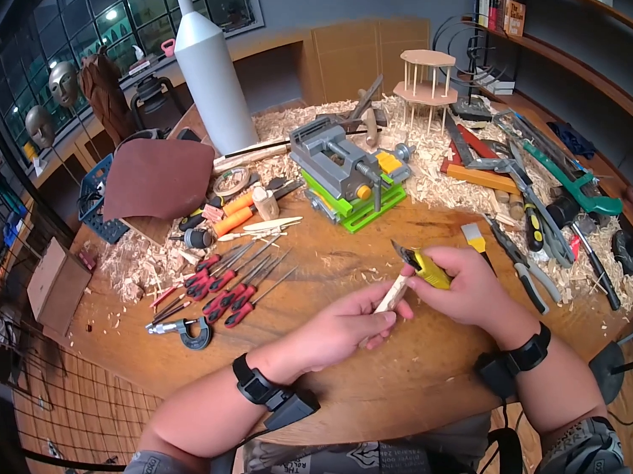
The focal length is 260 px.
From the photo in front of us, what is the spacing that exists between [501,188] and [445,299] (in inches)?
12.18

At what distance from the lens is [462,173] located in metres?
0.431

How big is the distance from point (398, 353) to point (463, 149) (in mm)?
414

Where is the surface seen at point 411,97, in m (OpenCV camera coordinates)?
(0.197, -0.294, 0.467)

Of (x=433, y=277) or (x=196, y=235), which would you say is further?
(x=196, y=235)

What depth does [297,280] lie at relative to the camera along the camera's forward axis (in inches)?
15.67

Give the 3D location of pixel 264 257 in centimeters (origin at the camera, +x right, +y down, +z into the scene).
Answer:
(-8.7, 3.4, 42.9)

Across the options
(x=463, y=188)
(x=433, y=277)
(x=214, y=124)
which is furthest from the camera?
(x=214, y=124)

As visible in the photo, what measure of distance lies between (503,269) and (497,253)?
0.102ft

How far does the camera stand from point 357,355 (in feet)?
1.038

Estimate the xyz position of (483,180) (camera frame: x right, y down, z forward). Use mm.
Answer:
(314, -104, 413)

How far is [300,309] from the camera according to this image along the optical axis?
0.370m

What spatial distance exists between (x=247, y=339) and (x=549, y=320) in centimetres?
45.2

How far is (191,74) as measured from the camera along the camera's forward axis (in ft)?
1.366

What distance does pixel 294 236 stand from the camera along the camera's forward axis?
0.445 meters

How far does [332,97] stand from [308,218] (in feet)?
5.537

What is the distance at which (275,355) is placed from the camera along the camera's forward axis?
0.834 feet

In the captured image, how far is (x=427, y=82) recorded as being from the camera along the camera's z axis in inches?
20.08

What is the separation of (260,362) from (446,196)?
406mm

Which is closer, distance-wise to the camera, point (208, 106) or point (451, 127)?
point (208, 106)

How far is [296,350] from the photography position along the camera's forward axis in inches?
9.77

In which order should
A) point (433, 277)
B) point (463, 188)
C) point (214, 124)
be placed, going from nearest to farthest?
point (433, 277) → point (463, 188) → point (214, 124)
